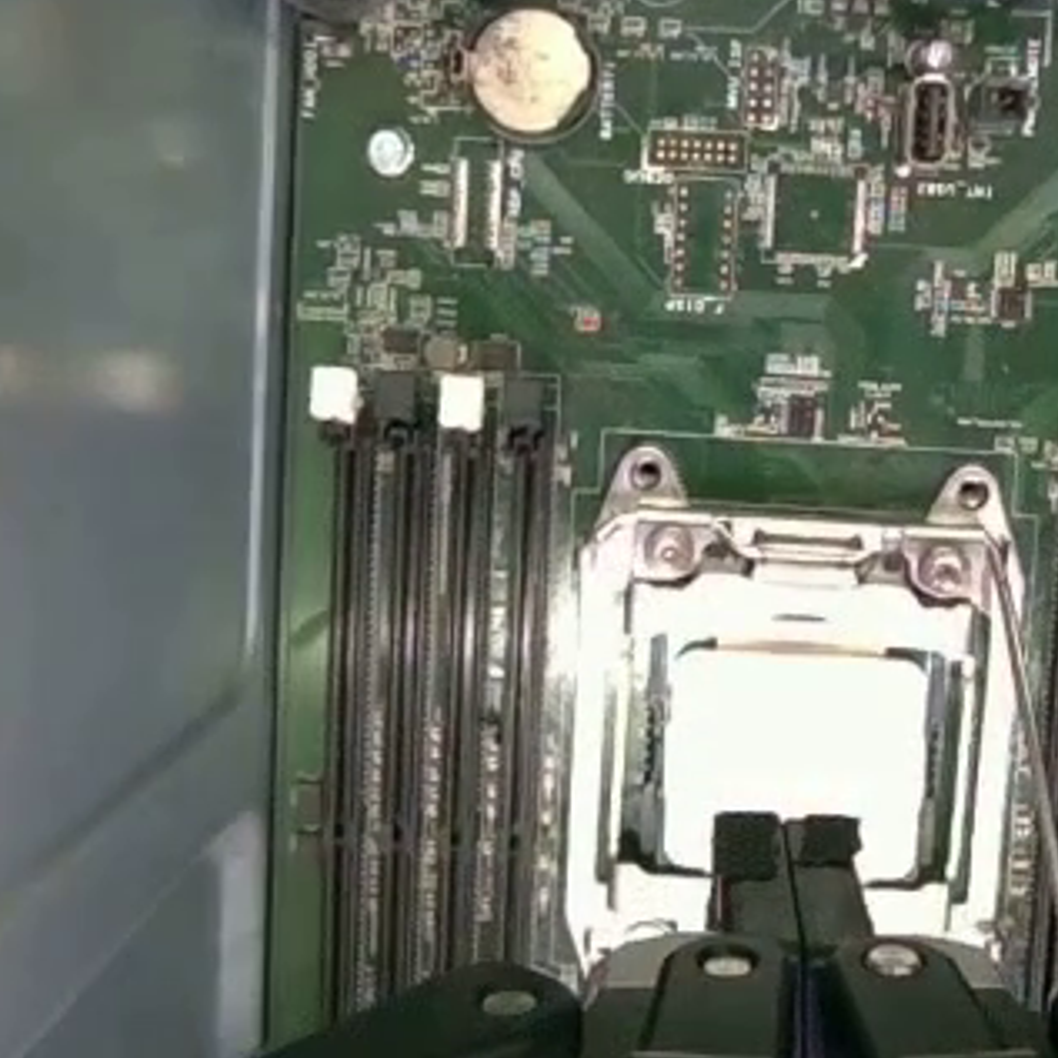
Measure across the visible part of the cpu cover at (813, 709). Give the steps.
Actual size ≈ 7.7 cm
Endpoints: (579, 705), (1026, 713)
Size in the image = √((1026 - 579)² + (713 - 705)²) = 447 px
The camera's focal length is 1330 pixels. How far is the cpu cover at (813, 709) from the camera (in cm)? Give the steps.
Depth = focal length × actual size / size in the image = 1330 × 7.7 / 447 = 22.9 cm
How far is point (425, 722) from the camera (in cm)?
23.0
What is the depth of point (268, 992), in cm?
23.5
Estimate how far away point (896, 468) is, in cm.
22.7
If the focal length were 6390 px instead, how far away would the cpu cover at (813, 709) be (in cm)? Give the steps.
Depth = focal length × actual size / size in the image = 6390 × 7.7 / 447 = 110.1 cm
